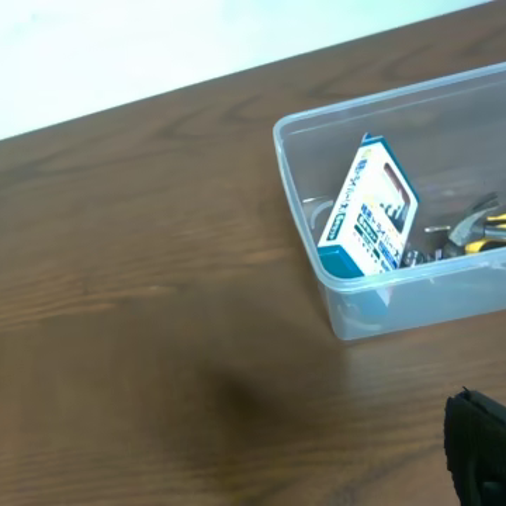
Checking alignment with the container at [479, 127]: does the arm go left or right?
To line up with the container, the gripper must shift right.
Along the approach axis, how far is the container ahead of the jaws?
Measured along the approach axis, the fingertips are short of the container by 357 millimetres.
